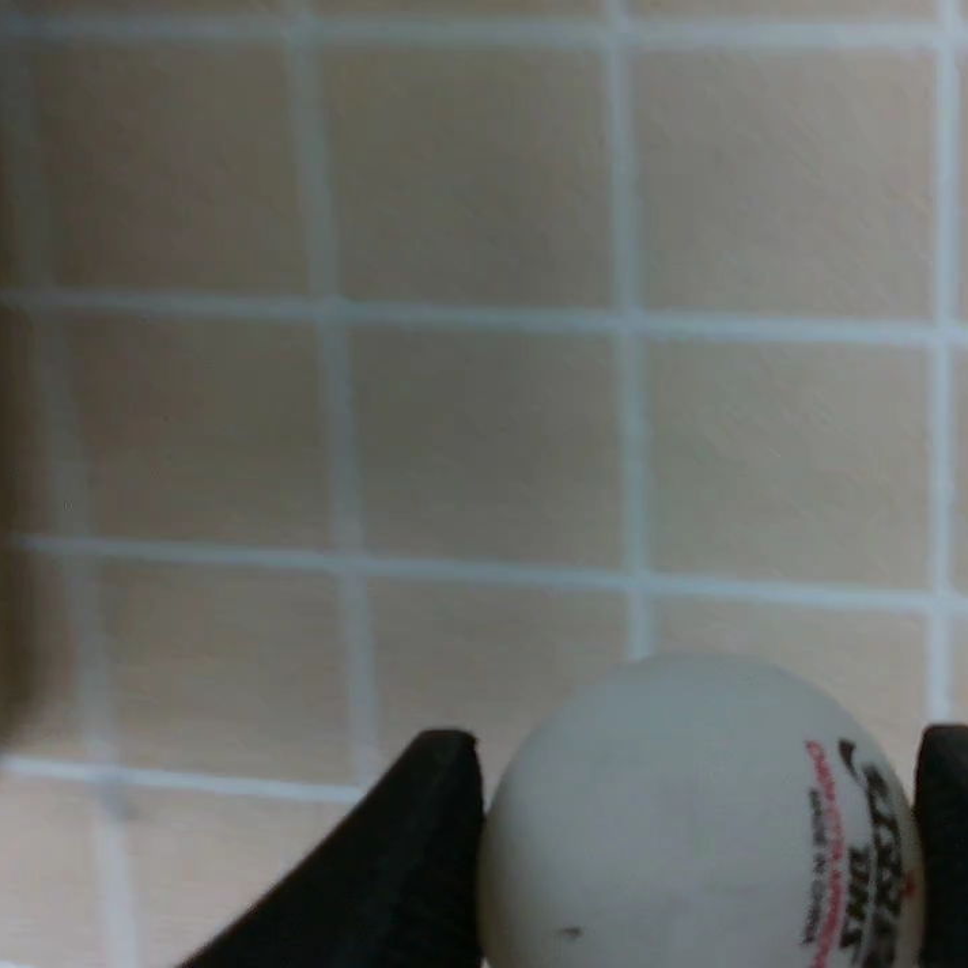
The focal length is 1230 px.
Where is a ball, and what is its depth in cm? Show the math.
Position in the image: (703, 834)
Edges: (488, 811), (911, 811)
Apparent span = 911 − 488 = 423 px
True span ≈ 3.5 cm
Depth = focal length × true span / apparent span = 1230 × 3.5 / 423 = 10.2 cm
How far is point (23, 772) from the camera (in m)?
0.22
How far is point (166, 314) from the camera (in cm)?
19.6
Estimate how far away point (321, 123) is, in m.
0.19
